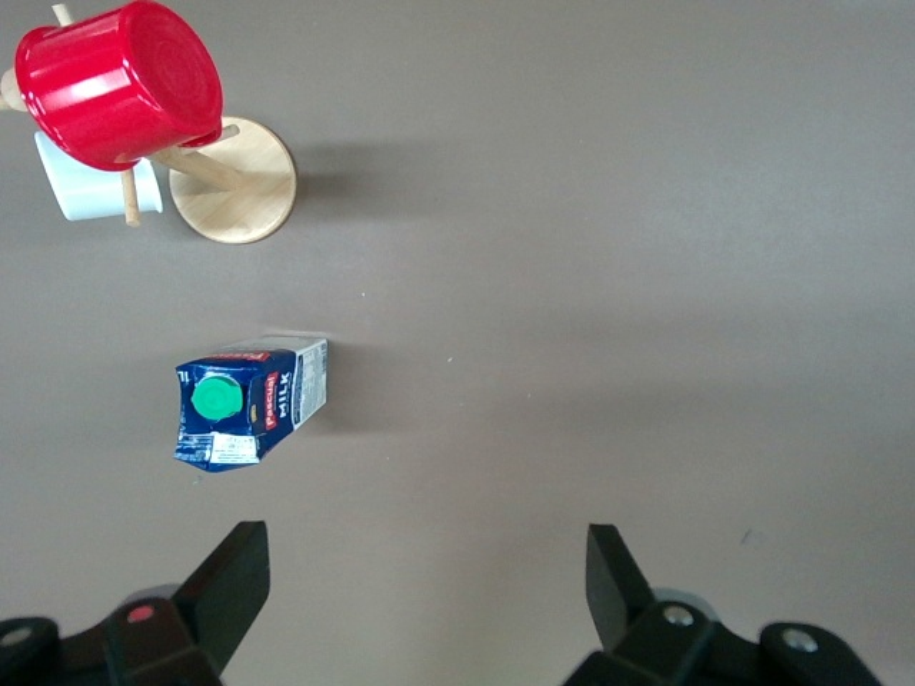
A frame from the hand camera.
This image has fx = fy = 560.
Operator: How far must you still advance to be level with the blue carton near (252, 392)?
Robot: 24.3cm
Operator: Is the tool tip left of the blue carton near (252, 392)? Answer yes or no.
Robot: No
